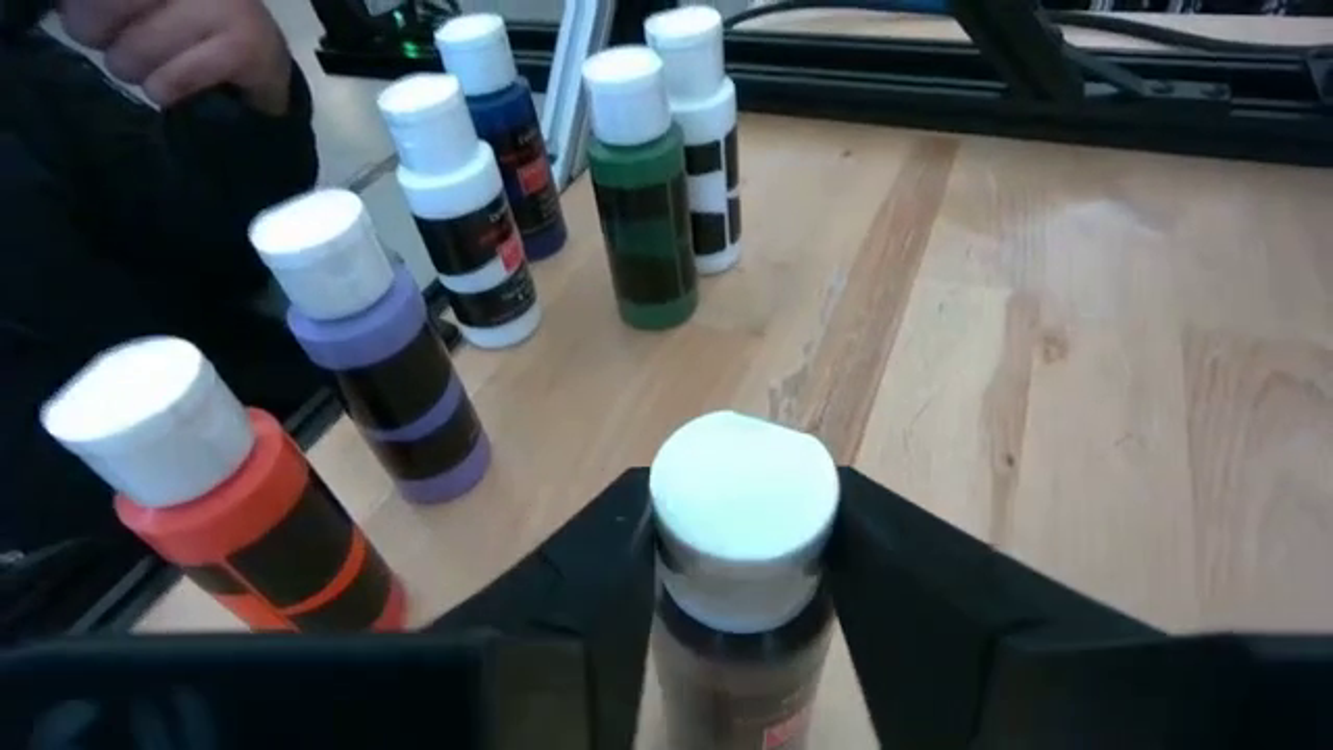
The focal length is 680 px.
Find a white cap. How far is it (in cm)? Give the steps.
Pixel: (146, 415)
Edge pixels: (94, 361), (216, 484)
Span in pixels = √((216 - 94)² + (484 - 361)²) = 173 px
Physical span ≈ 3.2 cm
Distance = focal length · physical span / span in pixels = 680 · 3.2 / 173 = 12.6 cm
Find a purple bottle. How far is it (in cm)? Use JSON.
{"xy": [359, 321], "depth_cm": 16.9}
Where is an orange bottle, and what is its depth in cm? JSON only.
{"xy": [223, 498], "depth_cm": 13.4}
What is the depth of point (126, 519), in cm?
13.3
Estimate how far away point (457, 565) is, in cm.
20.4
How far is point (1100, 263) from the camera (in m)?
0.265
